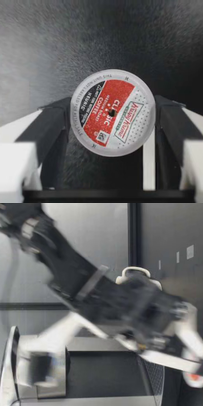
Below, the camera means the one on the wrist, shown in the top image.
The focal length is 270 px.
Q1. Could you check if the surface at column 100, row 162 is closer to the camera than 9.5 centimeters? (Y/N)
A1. N.

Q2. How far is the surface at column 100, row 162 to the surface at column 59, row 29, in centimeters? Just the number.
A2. 10.8

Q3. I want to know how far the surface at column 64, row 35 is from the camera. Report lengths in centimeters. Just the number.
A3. 21.2

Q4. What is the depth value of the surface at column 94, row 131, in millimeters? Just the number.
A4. 119

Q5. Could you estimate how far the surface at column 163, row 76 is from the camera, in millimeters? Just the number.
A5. 206

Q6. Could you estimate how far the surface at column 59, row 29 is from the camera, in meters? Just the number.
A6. 0.213

